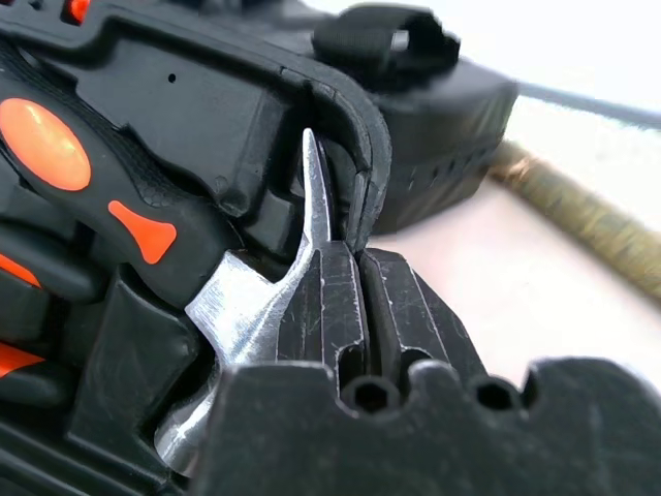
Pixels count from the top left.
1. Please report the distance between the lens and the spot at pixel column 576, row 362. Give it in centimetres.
Roughly 6.3 centimeters.
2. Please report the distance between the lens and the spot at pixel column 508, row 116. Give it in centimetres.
Roughly 31.8 centimeters.
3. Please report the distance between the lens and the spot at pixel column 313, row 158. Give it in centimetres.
Roughly 12.8 centimeters.
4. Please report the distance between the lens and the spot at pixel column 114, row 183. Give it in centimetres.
Roughly 12.4 centimeters.
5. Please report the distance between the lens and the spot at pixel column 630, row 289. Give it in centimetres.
Roughly 24.5 centimeters.
